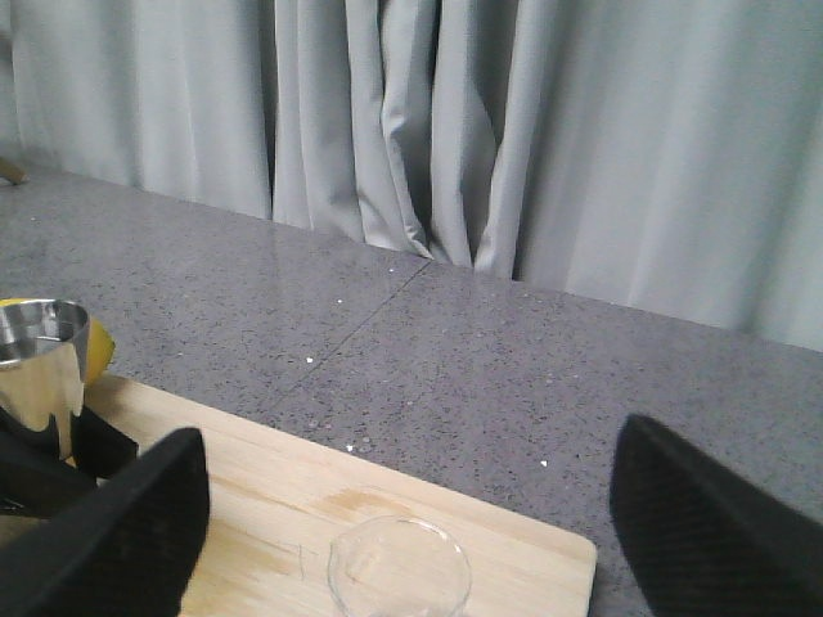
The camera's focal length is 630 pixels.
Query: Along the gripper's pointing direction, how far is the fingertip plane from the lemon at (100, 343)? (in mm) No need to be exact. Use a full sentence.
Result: Projected onto the approach axis, the distance from the fingertips to the lemon at (100, 343) comes to 241 mm.
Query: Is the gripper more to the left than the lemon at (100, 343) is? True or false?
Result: false
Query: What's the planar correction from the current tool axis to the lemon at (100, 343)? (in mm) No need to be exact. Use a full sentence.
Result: To center the lemon at (100, 343) on the tool axis, the gripper moves 181 mm to the left and 86 mm down.
